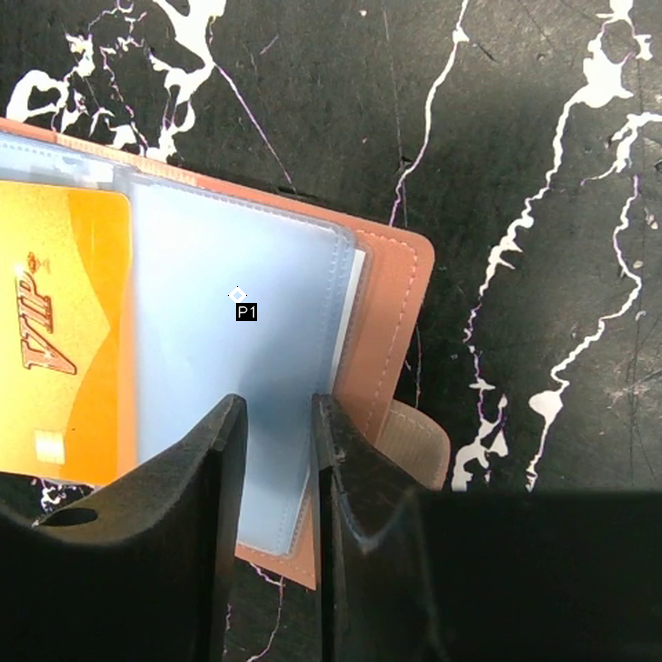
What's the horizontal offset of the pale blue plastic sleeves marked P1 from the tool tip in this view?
left 0.8 cm
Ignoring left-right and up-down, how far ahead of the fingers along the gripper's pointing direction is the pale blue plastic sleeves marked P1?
1.9 cm
